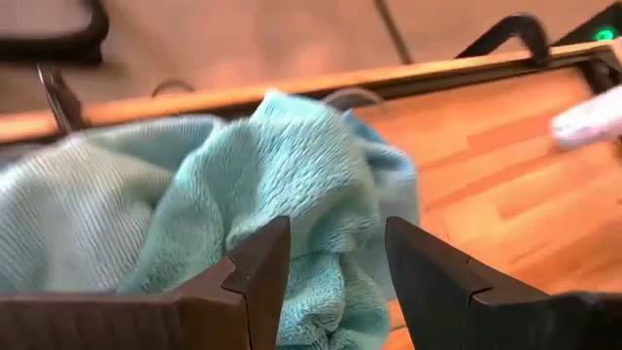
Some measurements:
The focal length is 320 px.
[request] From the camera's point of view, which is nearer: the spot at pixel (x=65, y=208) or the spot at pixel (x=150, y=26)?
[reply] The spot at pixel (x=65, y=208).
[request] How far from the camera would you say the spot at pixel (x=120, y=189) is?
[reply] Approx. 155 millimeters.
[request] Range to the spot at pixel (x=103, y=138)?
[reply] Approx. 165 millimeters.
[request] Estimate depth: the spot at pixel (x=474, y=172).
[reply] Approx. 390 millimeters.
